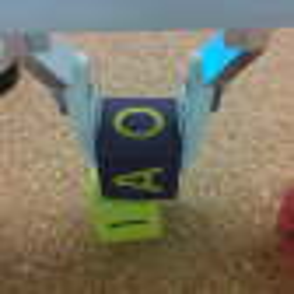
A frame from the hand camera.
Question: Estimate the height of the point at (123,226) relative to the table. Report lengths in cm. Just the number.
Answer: 1.5

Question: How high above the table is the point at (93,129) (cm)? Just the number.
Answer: 6.5

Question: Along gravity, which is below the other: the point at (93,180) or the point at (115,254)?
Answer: point at (115,254)

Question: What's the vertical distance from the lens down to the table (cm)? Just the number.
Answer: 18.4

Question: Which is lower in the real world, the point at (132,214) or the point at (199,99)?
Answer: point at (132,214)

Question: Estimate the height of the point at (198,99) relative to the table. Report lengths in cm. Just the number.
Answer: 8.0

